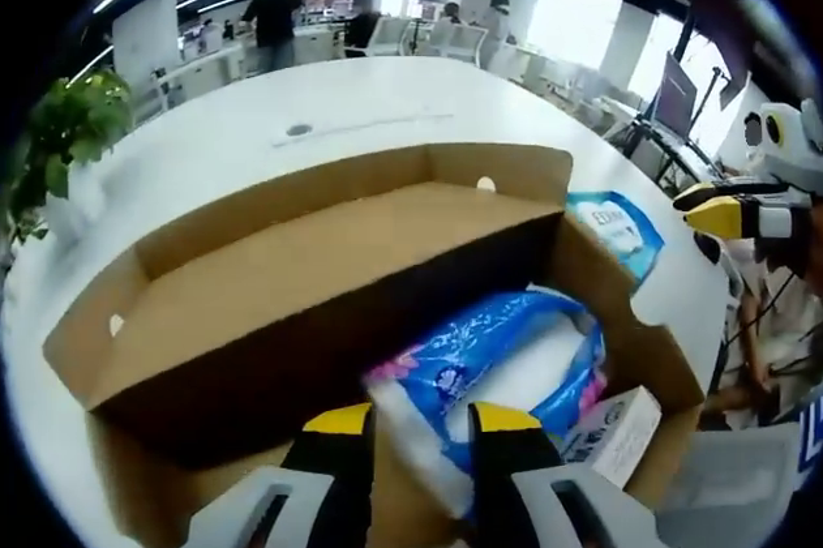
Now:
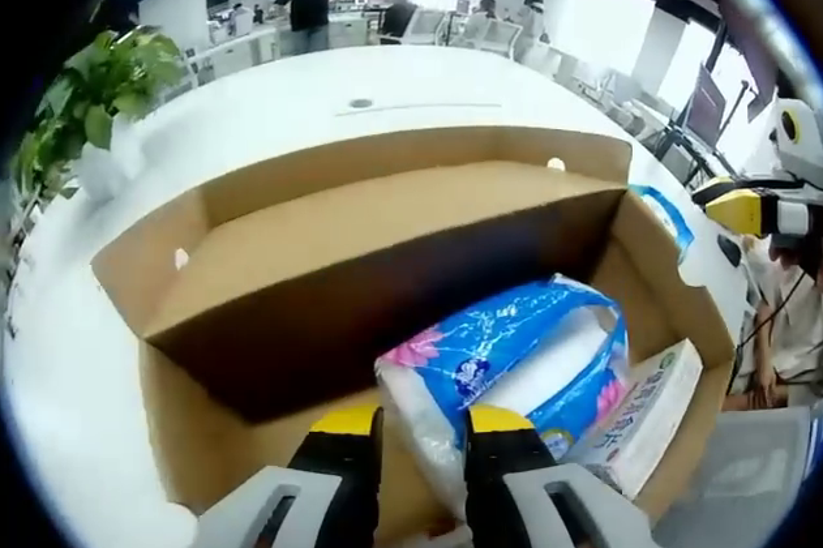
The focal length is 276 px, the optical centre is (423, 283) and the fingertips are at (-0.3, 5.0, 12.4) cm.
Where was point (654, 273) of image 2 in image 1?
[608, 299]
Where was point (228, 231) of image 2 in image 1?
[165, 286]
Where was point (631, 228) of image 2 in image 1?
[576, 253]
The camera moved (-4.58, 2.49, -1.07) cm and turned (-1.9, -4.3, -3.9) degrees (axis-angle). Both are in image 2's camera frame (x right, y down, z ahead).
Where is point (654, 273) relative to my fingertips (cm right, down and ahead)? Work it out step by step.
Match in image 1: (608, 299)
Lens distortion: too large to triangulate
Depth ≈ 14.9 cm
Right of the camera ≈ 16.8 cm
Down from the camera ≈ -0.7 cm
Offset = (right, down, depth) - fingertips = (16.8, -0.7, 14.9) - (-0.3, 5.0, 12.4) = (17.1, -5.7, 2.5) cm
Between the fingers? no
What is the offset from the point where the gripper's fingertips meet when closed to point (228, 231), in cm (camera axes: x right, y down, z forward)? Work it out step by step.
Match in image 1: (165, 286)
Lens distortion: too large to triangulate
Depth ≈ 15.2 cm
Right of the camera ≈ -13.3 cm
Down from the camera ≈ -3.5 cm
Offset = (right, down, depth) - fingertips = (-13.3, -3.5, 15.2) - (-0.3, 5.0, 12.4) = (-13.0, -8.5, 2.8) cm
Between the fingers? no
